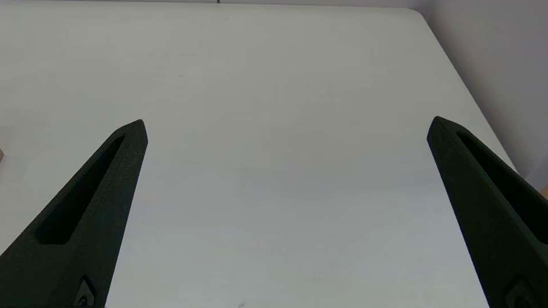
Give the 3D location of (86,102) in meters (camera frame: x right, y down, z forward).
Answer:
(-0.232, -0.063, 0.439)

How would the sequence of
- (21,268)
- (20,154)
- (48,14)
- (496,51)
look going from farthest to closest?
1. (48,14)
2. (496,51)
3. (20,154)
4. (21,268)

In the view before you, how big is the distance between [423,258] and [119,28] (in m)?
0.54

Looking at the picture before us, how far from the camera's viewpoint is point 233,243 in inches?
12.34

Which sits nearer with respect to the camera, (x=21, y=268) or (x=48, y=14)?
(x=21, y=268)

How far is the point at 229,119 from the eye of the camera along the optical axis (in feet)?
1.40

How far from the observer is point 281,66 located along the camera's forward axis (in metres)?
0.51

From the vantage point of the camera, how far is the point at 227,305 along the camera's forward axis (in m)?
0.28

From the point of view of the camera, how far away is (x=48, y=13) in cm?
59.9

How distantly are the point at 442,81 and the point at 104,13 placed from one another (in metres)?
0.55

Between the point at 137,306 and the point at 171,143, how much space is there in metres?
0.17

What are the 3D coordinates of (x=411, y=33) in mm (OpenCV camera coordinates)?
(219, -193, 595)

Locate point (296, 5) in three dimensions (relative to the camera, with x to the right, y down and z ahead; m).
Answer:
(0.039, -0.263, 0.647)

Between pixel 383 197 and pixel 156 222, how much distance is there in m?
0.21

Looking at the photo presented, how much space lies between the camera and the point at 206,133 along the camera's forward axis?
1.338 ft

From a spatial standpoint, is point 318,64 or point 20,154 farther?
point 318,64

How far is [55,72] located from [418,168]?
1.561ft

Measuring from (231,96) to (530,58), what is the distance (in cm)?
34.0

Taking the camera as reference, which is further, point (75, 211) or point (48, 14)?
point (48, 14)

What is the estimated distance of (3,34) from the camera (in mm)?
547

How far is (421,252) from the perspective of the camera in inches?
12.47

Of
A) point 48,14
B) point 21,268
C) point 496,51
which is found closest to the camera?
point 21,268

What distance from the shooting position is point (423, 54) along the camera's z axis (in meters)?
0.55
